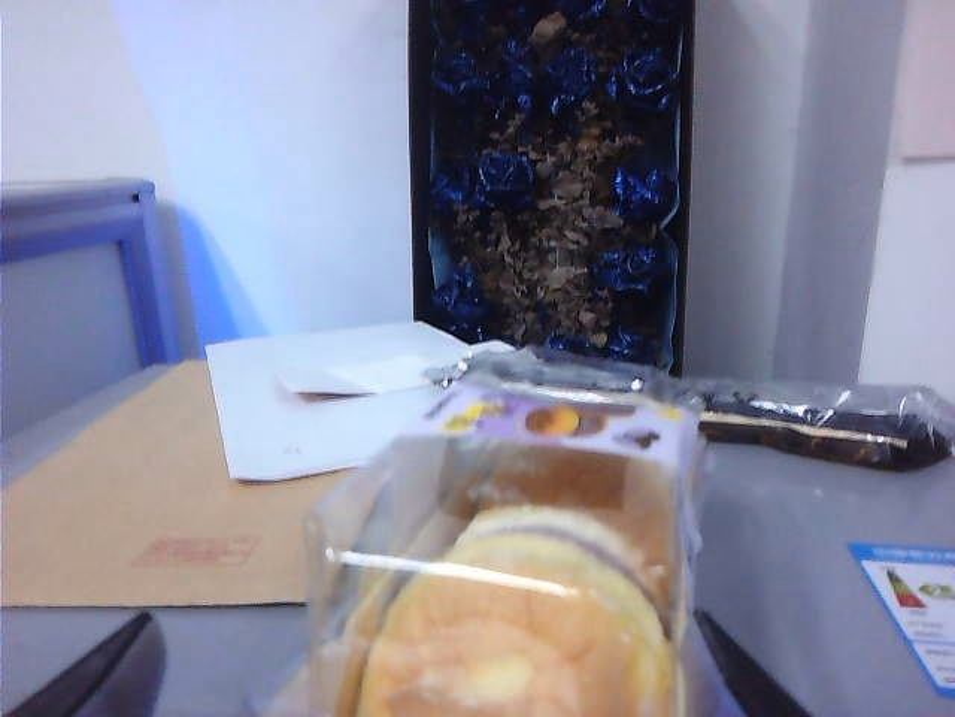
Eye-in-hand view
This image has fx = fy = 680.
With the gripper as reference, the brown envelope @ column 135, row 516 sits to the left.
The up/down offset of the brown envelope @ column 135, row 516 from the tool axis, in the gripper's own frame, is 3.6 in down.
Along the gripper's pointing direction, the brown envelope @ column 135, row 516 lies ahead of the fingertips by 4.3 in.
